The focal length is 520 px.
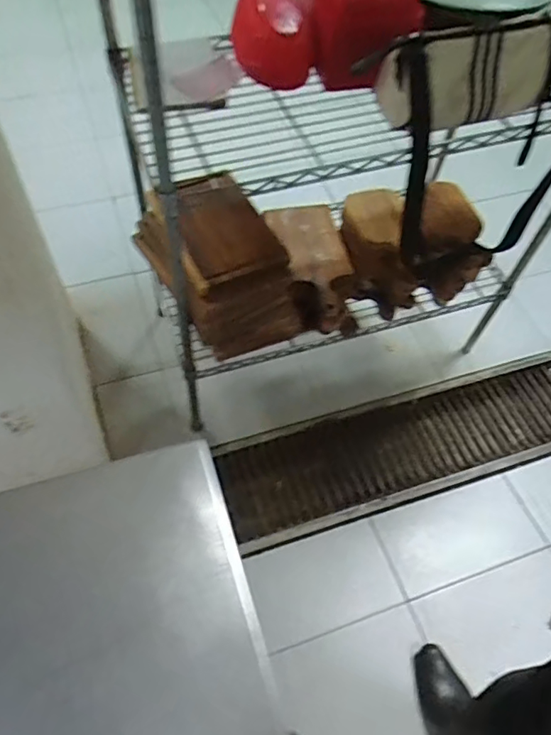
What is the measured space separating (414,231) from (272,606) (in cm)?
93.2

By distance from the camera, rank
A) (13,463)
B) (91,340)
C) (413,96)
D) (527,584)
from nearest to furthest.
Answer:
(413,96) < (13,463) < (527,584) < (91,340)

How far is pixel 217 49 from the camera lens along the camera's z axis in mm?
1112

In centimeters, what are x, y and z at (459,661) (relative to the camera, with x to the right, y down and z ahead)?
(42.7, 68.5, 121.1)

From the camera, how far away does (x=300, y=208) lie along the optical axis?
137.3 cm

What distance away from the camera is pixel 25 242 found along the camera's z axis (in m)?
1.36

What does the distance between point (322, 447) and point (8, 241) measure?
1030 mm

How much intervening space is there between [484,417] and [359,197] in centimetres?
81.3

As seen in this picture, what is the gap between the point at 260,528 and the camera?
4.773 ft

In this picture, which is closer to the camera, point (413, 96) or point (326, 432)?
point (413, 96)

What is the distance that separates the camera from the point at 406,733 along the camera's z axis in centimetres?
113.6

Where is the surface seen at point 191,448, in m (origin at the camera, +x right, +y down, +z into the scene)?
(-0.081, 0.078, 0.495)

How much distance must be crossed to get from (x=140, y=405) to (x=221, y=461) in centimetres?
28.6

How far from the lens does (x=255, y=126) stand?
36.28 inches

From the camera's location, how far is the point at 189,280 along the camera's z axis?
3.256 feet

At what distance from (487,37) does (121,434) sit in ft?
4.06

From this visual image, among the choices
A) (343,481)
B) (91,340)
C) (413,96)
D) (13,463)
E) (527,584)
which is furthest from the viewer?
(91,340)

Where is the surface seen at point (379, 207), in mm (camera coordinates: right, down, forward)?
(267, -410, 1338)

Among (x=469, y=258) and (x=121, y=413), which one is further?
(x=121, y=413)

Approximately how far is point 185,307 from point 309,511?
762mm

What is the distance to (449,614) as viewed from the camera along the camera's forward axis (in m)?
1.27

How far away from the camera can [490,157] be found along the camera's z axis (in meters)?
1.00

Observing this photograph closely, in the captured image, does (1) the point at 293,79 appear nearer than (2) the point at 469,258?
Yes
